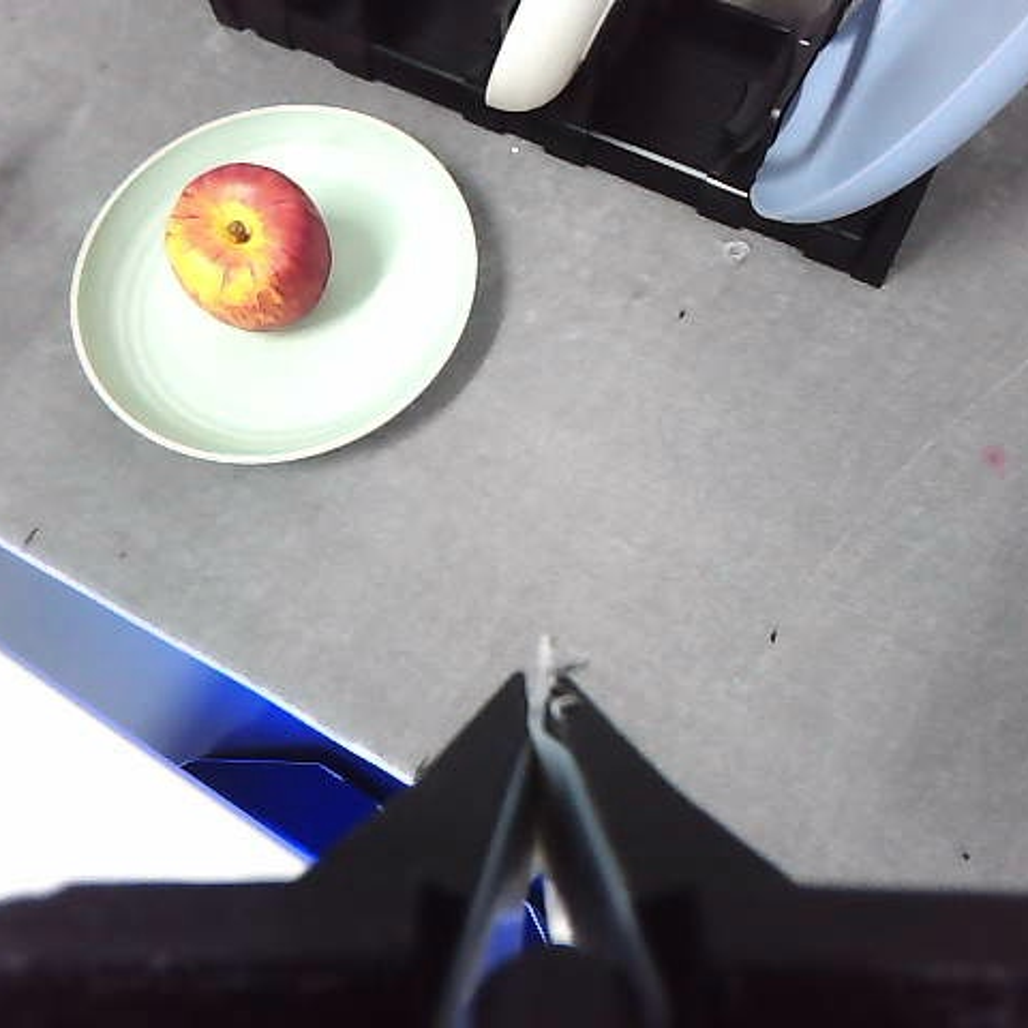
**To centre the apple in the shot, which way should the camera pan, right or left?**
Left.

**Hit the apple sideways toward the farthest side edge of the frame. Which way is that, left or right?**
Right.

